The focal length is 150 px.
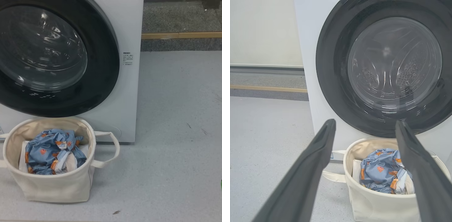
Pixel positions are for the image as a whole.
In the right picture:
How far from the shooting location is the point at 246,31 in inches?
58.12

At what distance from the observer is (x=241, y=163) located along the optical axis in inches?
33.40

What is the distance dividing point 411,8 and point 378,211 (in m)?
0.592

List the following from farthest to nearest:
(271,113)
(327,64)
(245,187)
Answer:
(271,113) > (245,187) > (327,64)

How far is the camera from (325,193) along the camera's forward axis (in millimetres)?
651

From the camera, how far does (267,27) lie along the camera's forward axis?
1421 mm

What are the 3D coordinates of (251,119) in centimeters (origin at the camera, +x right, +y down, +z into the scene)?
(-62.9, 6.0, 121.3)

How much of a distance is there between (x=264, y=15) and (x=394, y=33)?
4.485 feet

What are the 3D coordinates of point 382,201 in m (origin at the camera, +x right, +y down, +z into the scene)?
(0.117, 0.256, 0.418)

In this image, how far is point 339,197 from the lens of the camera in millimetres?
623

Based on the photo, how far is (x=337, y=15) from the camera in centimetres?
40.2

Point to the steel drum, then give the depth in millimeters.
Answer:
[394, 65], 472 millimeters

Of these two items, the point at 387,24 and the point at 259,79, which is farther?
the point at 259,79

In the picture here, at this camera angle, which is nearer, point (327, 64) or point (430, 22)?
point (430, 22)

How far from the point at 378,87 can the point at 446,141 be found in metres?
0.365

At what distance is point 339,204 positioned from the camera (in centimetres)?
60.3

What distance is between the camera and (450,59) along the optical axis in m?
0.384

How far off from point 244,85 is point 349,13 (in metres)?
1.433
